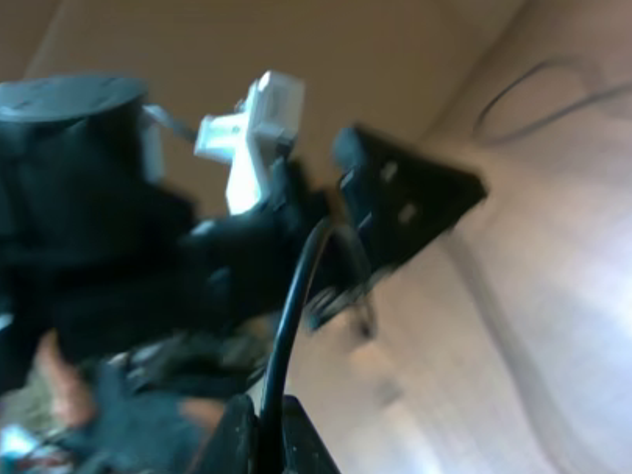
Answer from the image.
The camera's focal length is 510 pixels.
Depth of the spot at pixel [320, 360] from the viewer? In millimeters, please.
~852 mm.
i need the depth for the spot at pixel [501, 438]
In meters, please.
~0.556 m.
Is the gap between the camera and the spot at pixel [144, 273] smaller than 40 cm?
Yep.
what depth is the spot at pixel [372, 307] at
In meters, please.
~0.815 m.
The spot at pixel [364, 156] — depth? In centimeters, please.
~20.9 cm.
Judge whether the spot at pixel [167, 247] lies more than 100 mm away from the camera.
Yep.
